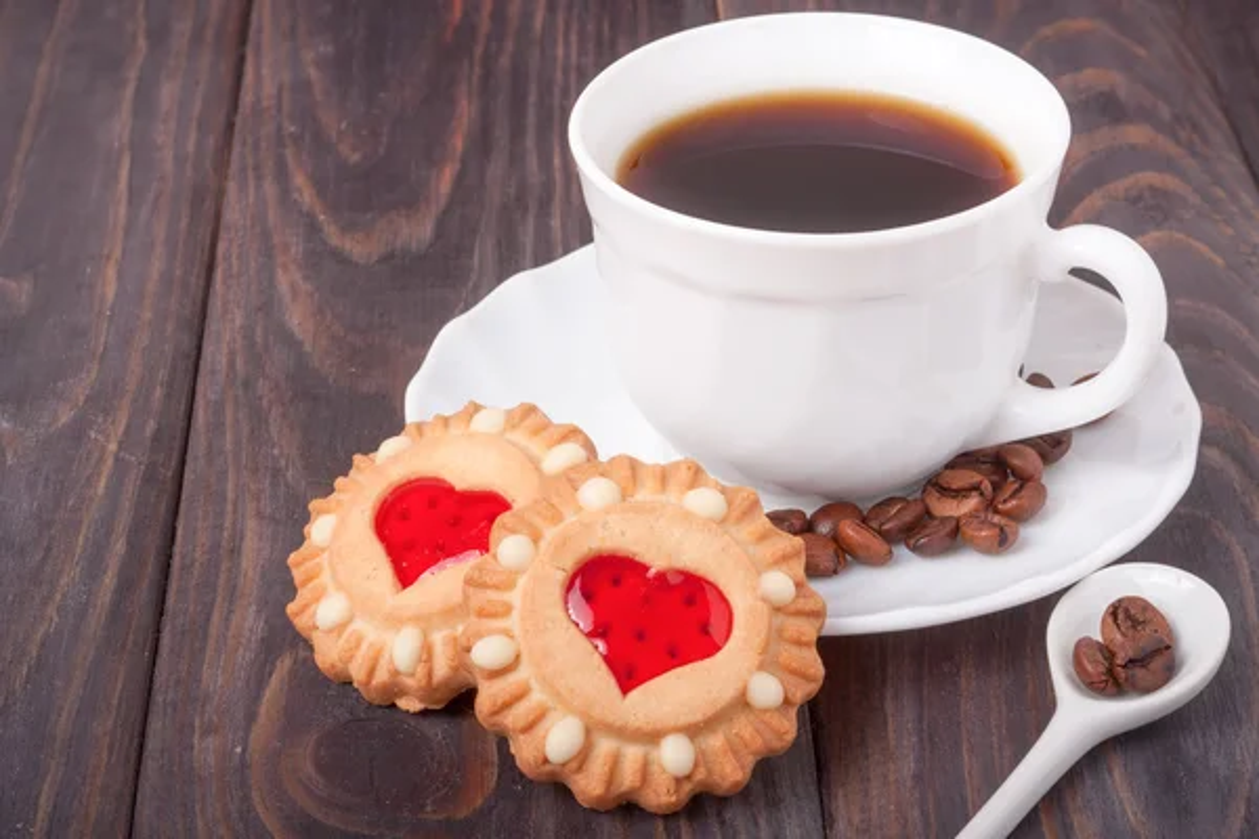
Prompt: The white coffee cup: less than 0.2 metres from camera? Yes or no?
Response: No.

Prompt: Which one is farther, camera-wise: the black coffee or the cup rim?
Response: black coffee

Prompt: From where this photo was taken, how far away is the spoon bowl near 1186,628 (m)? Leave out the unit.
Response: 0.387

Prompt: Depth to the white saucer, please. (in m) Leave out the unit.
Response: 0.388

